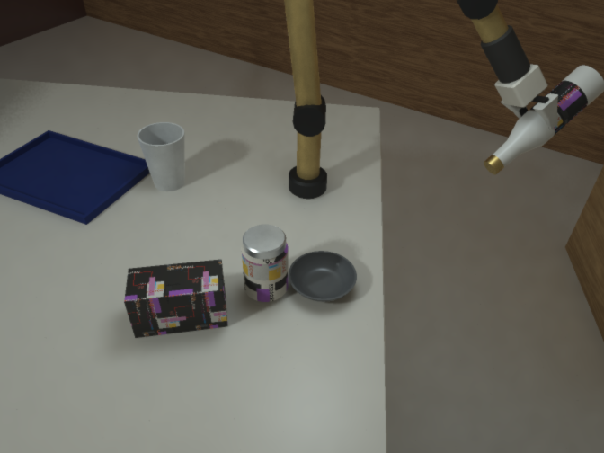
3D distance between the tray at 64,175 and the bowl at 322,276 = 0.532 meters
3D distance between point 306,151 and the jar at 265,262 = 0.268 meters
3D distance between the box at 176,297 and point 319,333 = 0.198 meters
3D distance between point 296,172 and point 156,216 = 0.256 meters
3D distance between point 274,250 and point 454,174 = 2.117 meters
distance camera to the jar at 265,262 = 0.709 meters
